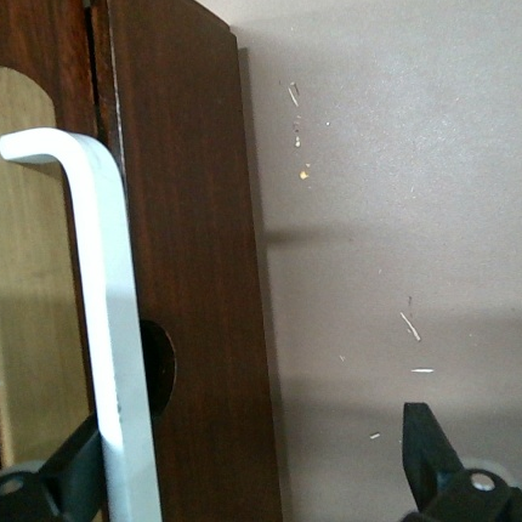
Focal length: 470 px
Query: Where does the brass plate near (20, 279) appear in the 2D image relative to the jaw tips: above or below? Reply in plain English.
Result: In the 2D image, the brass plate near (20, 279) is above the jaw tips.
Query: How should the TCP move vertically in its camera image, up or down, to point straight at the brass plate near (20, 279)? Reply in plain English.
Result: To point right at the brass plate near (20, 279), the image-frame shift for the gripper is up.
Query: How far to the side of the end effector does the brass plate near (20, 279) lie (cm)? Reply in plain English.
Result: Measured sideways from the fingers, the position of the brass plate near (20, 279) is 7.0 centimeters left.
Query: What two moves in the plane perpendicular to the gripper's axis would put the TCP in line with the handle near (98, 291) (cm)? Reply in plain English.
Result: Along its own axes, the gripper should go toward the handle near (98, 291) by 4.2 centimeters left and 5.0 centimeters up.
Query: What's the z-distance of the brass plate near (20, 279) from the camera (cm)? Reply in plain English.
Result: Along the camera's viewing axis, the brass plate near (20, 279) is 13.7 centimeters out.
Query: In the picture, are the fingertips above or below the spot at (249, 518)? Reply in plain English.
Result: The fingertips appear above the spot at (249, 518) in the picture.
